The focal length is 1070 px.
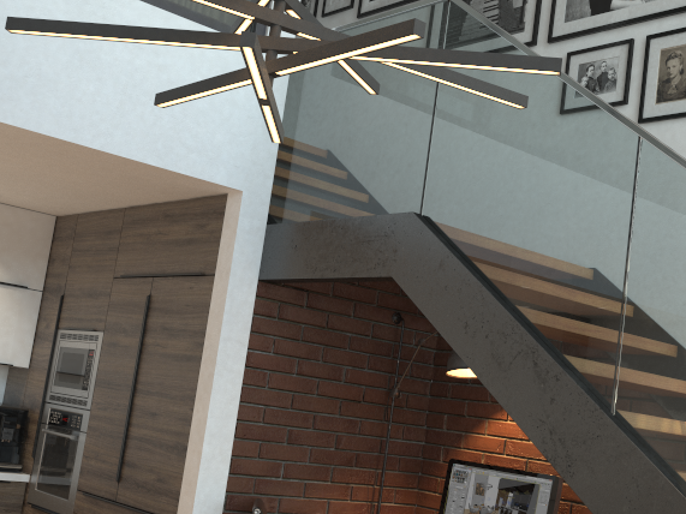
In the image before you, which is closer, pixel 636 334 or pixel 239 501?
pixel 636 334

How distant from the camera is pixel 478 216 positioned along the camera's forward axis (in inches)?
160

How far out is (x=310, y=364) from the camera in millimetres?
5264

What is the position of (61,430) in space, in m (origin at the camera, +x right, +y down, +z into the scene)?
(-1.72, 1.06, 6.61)

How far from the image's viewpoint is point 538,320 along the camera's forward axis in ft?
12.2

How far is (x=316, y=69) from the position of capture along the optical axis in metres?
5.13

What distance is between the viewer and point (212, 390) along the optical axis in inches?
193

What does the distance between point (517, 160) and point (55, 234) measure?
11.8ft

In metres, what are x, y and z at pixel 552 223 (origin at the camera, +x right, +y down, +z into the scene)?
(0.75, -0.12, 3.77)

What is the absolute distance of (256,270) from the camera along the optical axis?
5.08 meters

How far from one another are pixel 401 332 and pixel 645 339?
230cm

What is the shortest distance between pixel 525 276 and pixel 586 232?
0.30 metres

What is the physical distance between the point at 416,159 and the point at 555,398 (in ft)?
4.30

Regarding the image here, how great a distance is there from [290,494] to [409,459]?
30.7 inches

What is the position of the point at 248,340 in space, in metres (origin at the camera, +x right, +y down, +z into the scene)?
(-0.44, 0.39, 5.04)

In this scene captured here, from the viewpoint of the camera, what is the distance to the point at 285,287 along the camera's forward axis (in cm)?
518

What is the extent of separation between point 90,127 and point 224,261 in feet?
2.94

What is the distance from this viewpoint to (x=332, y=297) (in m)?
5.37

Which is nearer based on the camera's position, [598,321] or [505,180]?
[598,321]

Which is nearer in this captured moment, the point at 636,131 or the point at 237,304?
the point at 636,131

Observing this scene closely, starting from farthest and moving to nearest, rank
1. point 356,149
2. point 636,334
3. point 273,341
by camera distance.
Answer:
1. point 273,341
2. point 356,149
3. point 636,334

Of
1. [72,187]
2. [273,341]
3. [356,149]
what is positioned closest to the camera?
[356,149]

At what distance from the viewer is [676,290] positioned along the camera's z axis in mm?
3305
